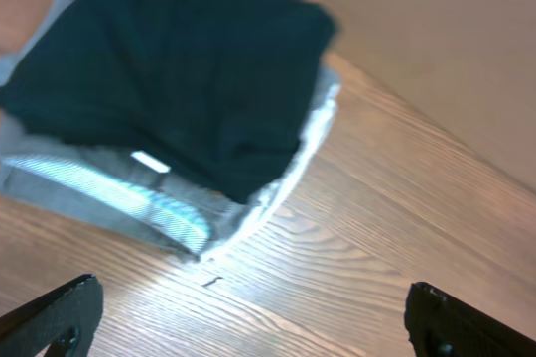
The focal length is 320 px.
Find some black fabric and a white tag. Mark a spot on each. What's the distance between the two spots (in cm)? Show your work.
Black fabric: at (177, 78), depth ≈ 24.9 cm
White tag: at (159, 167), depth ≈ 24.7 cm
Offset in the image plane ≈ 7.0 cm
Depth offset = 24.9 - 24.7 = 0.2 cm
Straight-line distance = √(offset in the image plane² + depth offset²) = √(7.0² + 0.2²) = 7.0 cm
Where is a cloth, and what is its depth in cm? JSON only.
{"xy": [77, 179], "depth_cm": 27.5}
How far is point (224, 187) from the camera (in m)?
0.274
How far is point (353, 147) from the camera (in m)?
0.466
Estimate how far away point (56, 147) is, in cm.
25.9
